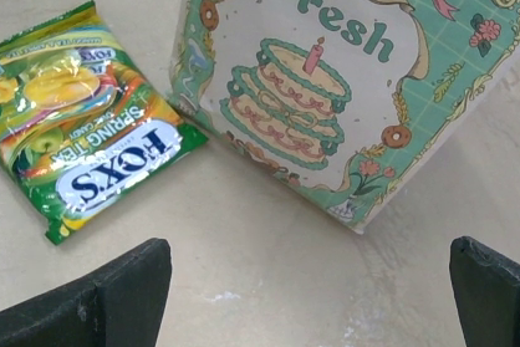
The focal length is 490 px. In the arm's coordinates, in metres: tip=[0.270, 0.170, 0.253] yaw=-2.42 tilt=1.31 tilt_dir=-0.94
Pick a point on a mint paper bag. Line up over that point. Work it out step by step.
Mint paper bag: at (352, 20)
Where the gripper would land: (203, 339)
Offset right in the image ~ 0.048 m
Offset up in the image ~ 0.160 m
Image right, in the arm's axes = (cos(yaw), sin(yaw)) = (cos(-2.42), sin(-2.42)) = (-0.751, -0.661)
Image up, in the arm's axes = (-sin(yaw), cos(yaw)) = (0.661, -0.751)
Move = offset right * image right + offset up * image up = 0.048 * (-0.751, -0.661) + 0.160 * (0.661, -0.751) = (0.070, -0.152) m
New position = tip + move = (0.270, 0.170) + (0.070, -0.152) = (0.340, 0.018) m
Distance to move = sqrt(0.070**2 + (-0.152)**2) = 0.167 m
Lined up to begin with (within 0.02 m)? 0.167 >= 0.02, so no
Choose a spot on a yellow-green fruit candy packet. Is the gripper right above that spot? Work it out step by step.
Yellow-green fruit candy packet: at (57, 102)
Where the gripper would land: (203, 339)
Offset right in the image ~ -0.124 m
Offset up in the image ~ 0.160 m
Image right, in the arm's axes = (cos(yaw), sin(yaw)) = (cos(-2.42), sin(-2.42)) = (-0.751, -0.661)
Image up, in the arm's axes = (-sin(yaw), cos(yaw)) = (0.661, -0.751)
Move = offset right * image right + offset up * image up = -0.124 * (-0.751, -0.661) + 0.160 * (0.661, -0.751) = (0.199, -0.038) m
New position = tip + move = (0.270, 0.170) + (0.199, -0.038) = (0.469, 0.132) m
Distance to move = sqrt(0.199**2 + (-0.038)**2) = 0.203 m
Lined up (within 0.02 m)? 0.203 >= 0.02, so no
